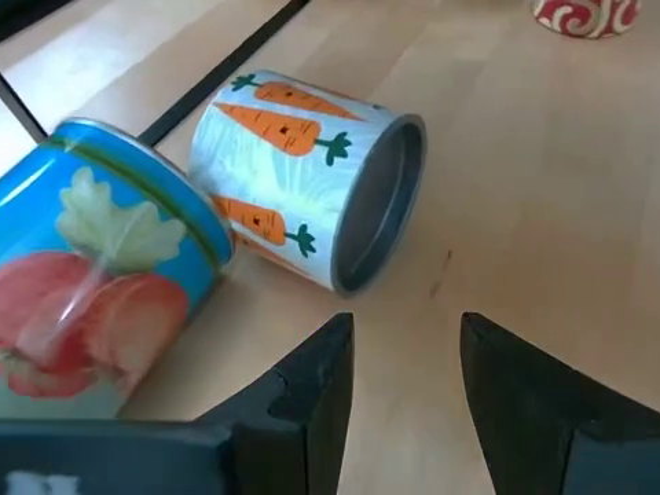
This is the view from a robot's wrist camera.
For point (371,263) versus the blue tomato can at (72,261), closer to the camera is the blue tomato can at (72,261).
Between point (131,94) and point (292,176), the object deeper in the scene is point (131,94).
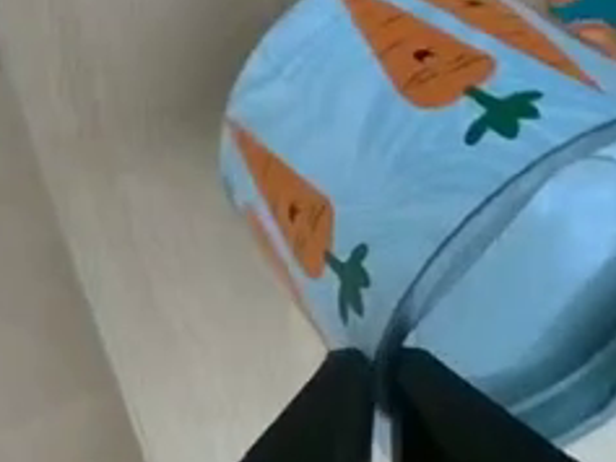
For the blue-white carrot can at (458,110) versus point (81,390), closer to the camera is the blue-white carrot can at (458,110).
Between point (354,317) and point (539,375), the object deeper in the scene is point (539,375).
